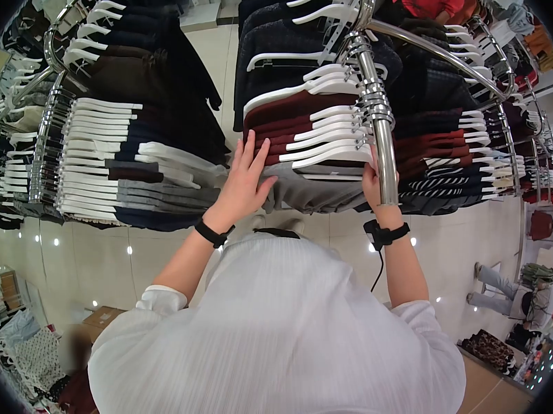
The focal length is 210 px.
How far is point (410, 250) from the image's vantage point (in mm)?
376

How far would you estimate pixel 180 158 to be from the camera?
1.786 ft

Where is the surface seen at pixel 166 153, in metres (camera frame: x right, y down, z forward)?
(-0.278, -0.136, 0.473)

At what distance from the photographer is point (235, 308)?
213 mm

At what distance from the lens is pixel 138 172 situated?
421 millimetres

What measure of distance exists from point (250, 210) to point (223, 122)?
130.3 centimetres

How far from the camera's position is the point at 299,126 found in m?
0.395

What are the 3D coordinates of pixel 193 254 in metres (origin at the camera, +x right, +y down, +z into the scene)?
(-0.151, 0.088, 0.363)

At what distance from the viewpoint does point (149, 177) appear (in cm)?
45.0

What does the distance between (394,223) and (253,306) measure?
12.85 inches

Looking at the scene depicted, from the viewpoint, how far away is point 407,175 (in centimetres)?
60.0

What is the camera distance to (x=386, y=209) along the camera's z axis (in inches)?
15.34

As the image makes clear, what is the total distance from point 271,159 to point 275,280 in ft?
0.749

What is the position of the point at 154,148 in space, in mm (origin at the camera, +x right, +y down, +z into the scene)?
(-292, -140, 434)

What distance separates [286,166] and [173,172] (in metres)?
0.324

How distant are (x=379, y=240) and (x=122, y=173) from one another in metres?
0.605

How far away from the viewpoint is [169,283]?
0.354 m
